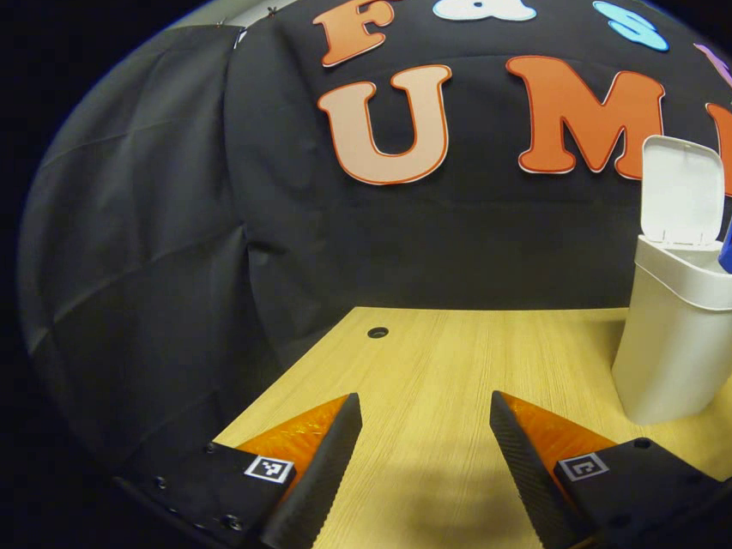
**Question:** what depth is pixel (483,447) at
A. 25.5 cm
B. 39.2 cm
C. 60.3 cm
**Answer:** A. 25.5 cm

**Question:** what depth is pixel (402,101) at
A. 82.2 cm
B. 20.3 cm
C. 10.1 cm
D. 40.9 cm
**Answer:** D. 40.9 cm

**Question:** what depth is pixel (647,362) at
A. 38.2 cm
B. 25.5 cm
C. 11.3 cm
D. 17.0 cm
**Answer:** D. 17.0 cm

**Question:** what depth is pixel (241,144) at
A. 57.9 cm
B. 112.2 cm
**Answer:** A. 57.9 cm

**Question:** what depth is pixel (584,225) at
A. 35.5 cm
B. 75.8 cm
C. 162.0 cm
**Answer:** A. 35.5 cm

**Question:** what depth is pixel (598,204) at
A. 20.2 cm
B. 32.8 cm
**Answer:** B. 32.8 cm

